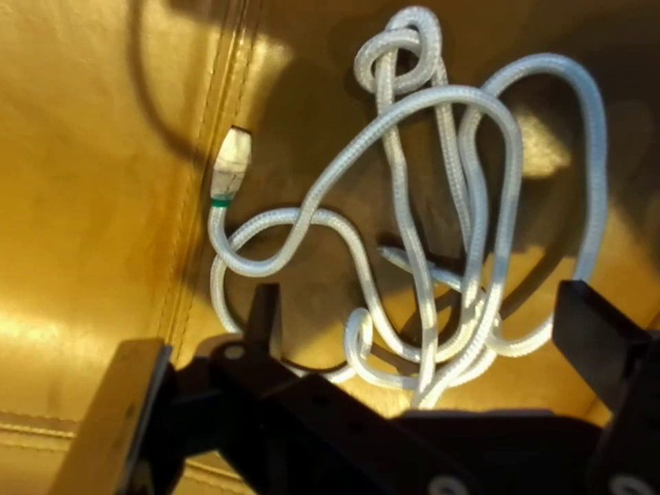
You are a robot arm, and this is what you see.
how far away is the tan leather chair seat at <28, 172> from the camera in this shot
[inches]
Approximately 7.8 inches.
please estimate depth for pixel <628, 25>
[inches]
Approximately 7.0 inches.
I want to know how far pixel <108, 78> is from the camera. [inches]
Approximately 7.2 inches.
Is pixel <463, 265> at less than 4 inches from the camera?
No.
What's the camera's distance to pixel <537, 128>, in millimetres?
Approximately 193 millimetres.
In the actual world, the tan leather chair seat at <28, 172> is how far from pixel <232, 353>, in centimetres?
Approximately 13.6 centimetres.
